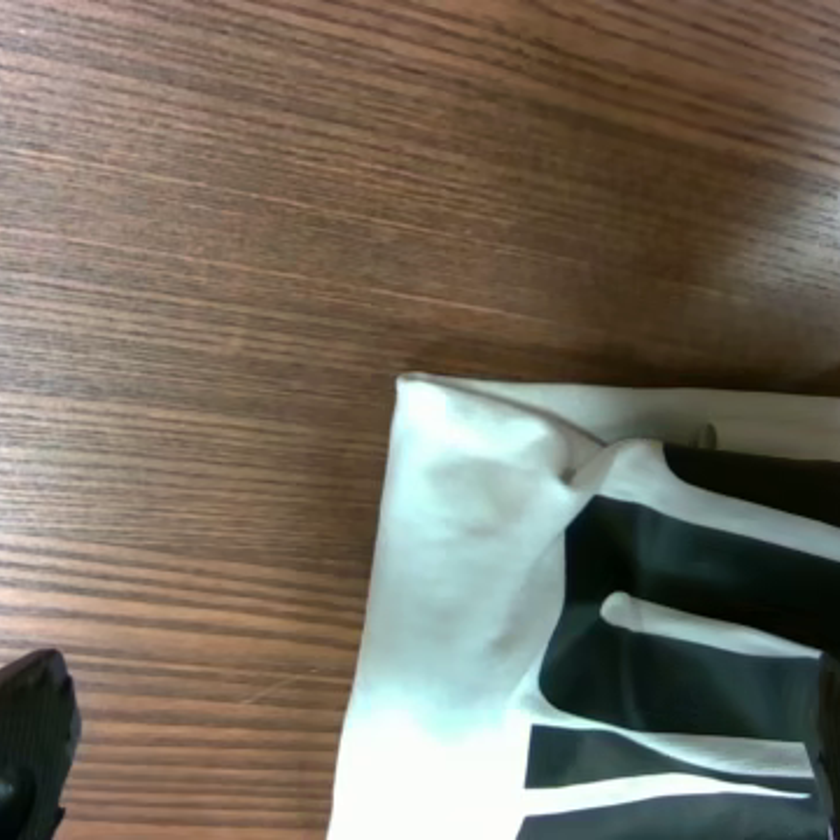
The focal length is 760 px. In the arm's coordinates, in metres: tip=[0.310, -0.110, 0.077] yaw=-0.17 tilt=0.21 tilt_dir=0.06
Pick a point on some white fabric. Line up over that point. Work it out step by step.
White fabric: pixel (505, 451)
Where the gripper would land: (363, 415)
Error right in the picture ≈ 0.028 m
Error up in the picture ≈ -0.001 m
Picture right, in the arm's axes = (cos(yaw), sin(yaw)) = (cos(-0.17), sin(-0.17)) = (0.986, -0.169)
Picture up, in the arm's axes = (-sin(yaw), cos(yaw)) = (0.169, 0.986)
Move = error right × picture right + error up × picture up = 0.028 × (0.986, -0.169) + (-0.001) × (0.169, 0.986) = (0.027, -0.006) m
Goal = tip + move = (0.310, -0.110) + (0.027, -0.006) = (0.337, -0.116) m
Distance to move = √(0.027² + (-0.006)²) = 0.028 m
Lined up before moving (within 0.02 m)? 0.028 ≥ 0.02, so no
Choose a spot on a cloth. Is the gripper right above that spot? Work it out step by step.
Cloth: pixel (649, 540)
Where the gripper would land: (363, 415)
Error right in the picture ≈ 0.058 m
Error up in the picture ≈ -0.020 m
Picture right, in the arm's axes = (cos(yaw), sin(yaw)) = (cos(-0.17), sin(-0.17)) = (0.986, -0.169)
Picture up, in the arm's axes = (-sin(yaw), cos(yaw)) = (0.169, 0.986)
Move = error right × picture right + error up × picture up = 0.058 × (0.986, -0.169) + (-0.020) × (0.169, 0.986) = (0.054, -0.030) m
Goal = tip + move = (0.310, -0.110) + (0.054, -0.030) = (0.364, -0.140) m
Distance to move = √(0.054² + (-0.030)²) = 0.062 m
Lined up (within 0.02 m)? 0.062 ≥ 0.02, so no
